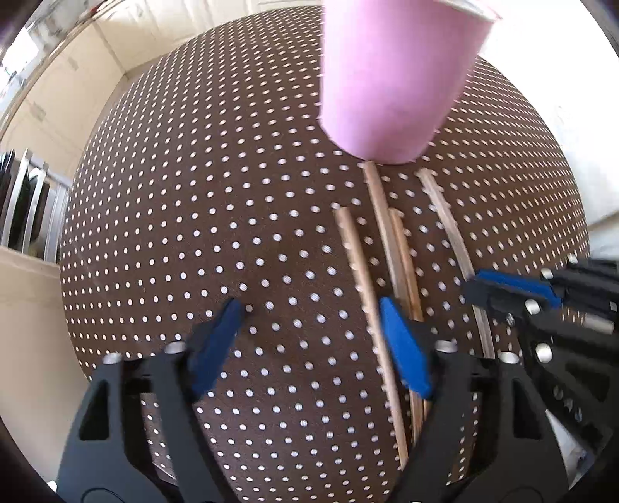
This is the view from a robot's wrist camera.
Let me know the depth of the spot at (470,311). -> 115 mm
How far off is the spot at (240,183) from whoever took this picture? -> 135 mm
does the spot at (171,206) sit further than 60 mm away from the lens
Reply YES or NO. -> YES
If you measured straight from the spot at (171,206) to the spot at (150,111) with a ruler, what would you get? -> 116 mm
Which is closer to where the photo was taken from, the spot at (298,151) or the spot at (426,305)? -> The spot at (426,305)
I'm checking: the spot at (150,111) further than 300 mm from the camera? Reply YES or NO. -> NO
Please report the distance between the lens and the spot at (325,419). -> 99 mm
Report the point-to-point distance between the spot at (298,151) and the spot at (426,305). -> 117 mm
